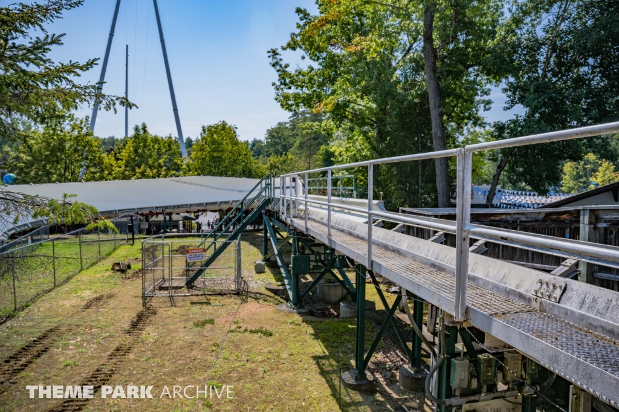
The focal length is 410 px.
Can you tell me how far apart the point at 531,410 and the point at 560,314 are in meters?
1.55

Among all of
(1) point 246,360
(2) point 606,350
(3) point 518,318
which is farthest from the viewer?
(1) point 246,360

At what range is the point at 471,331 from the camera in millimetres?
5180

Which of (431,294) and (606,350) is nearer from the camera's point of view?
(606,350)

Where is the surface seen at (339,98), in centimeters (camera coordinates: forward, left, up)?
(2289, -165, 596)

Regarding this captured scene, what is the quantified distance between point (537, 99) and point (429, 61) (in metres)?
4.97

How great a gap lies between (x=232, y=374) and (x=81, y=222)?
4.34 meters

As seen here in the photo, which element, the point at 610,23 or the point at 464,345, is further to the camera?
the point at 610,23

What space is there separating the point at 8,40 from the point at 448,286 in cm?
782

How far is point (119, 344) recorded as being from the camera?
10242 millimetres

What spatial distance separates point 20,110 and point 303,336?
8.01 metres

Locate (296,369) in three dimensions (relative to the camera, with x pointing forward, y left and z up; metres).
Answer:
(9.02, 0.28, -3.56)

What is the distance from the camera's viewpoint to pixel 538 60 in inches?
665

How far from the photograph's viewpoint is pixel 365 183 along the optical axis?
27734 mm

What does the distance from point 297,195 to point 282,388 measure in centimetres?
613

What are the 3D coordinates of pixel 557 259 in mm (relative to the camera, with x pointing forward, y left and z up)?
(5328, -3184, -688)

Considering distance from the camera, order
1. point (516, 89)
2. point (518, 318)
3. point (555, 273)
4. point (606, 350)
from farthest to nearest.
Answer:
point (516, 89) > point (555, 273) > point (518, 318) > point (606, 350)

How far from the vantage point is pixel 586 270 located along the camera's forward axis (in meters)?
5.23

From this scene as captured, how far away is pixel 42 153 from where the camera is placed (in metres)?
32.5

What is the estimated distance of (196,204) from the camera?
30.3 metres

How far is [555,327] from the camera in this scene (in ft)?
9.15

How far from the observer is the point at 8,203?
649 centimetres

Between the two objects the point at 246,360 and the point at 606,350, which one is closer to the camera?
the point at 606,350
